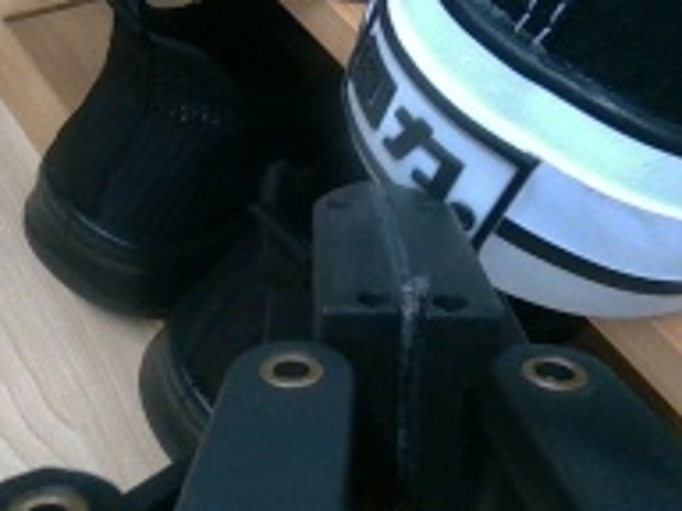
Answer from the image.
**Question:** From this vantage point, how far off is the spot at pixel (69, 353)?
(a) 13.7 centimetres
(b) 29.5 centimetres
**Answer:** (b)

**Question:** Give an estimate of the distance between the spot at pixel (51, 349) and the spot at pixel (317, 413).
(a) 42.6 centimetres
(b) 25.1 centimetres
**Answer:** (b)

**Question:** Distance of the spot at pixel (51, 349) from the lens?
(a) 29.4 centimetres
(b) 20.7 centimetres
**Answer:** (a)

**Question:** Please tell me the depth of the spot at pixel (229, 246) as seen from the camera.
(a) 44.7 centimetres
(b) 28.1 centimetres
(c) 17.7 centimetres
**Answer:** (b)

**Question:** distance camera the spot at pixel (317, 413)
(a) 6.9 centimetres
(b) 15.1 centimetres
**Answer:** (a)

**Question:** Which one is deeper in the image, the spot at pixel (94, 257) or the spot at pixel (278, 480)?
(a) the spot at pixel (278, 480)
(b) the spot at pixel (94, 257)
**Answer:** (b)

